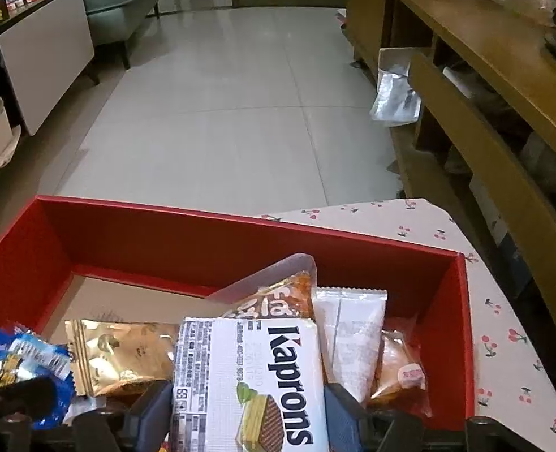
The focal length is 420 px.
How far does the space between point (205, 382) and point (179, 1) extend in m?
2.86

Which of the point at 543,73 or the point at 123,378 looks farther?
the point at 543,73

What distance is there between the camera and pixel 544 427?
0.696 ft

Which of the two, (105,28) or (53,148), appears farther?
(105,28)

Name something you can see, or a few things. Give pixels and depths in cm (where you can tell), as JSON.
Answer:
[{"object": "white sachet", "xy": [350, 336], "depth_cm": 20.8}, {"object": "gold packet", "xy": [118, 353], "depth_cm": 19.6}, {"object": "orange packet", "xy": [276, 297]}, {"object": "red box", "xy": [242, 235], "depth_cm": 24.8}]

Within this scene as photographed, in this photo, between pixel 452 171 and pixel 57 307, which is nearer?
pixel 57 307

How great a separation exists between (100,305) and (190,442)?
188 millimetres

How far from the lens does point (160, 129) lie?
3.496ft

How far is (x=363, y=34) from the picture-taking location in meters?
1.14

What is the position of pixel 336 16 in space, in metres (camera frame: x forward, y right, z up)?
(2.029, 0.322, 1.117)

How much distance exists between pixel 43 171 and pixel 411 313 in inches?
38.14

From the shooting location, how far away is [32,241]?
0.26m

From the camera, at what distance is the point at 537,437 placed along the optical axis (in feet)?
0.68

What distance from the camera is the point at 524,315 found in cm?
42.4

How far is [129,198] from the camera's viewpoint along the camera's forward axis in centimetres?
85.0

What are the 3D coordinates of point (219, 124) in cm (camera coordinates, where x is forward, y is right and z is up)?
(107.7, -14.8, 26.9)

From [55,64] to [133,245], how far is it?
3.237ft

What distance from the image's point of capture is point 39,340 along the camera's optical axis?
7.76 inches
